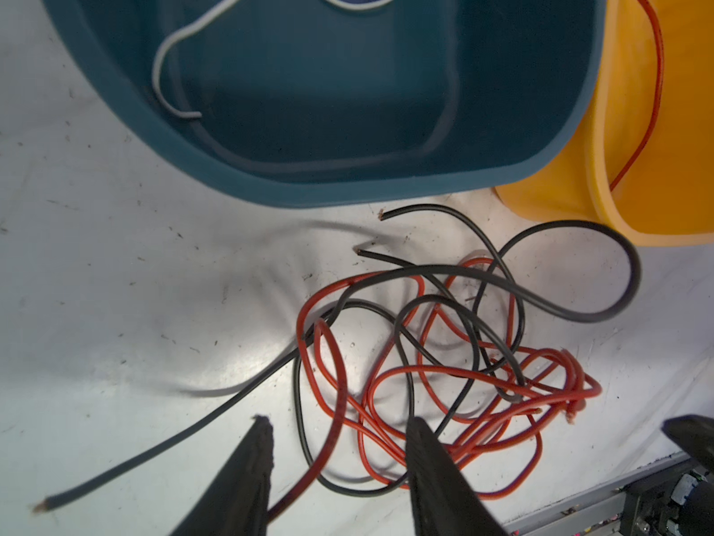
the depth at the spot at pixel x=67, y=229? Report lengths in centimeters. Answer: 10.6 centimeters
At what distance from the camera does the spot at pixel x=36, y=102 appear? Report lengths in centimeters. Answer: 9.8 centimeters
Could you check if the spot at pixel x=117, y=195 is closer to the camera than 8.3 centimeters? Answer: no
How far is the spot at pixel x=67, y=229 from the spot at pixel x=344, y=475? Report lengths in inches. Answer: 6.8 inches
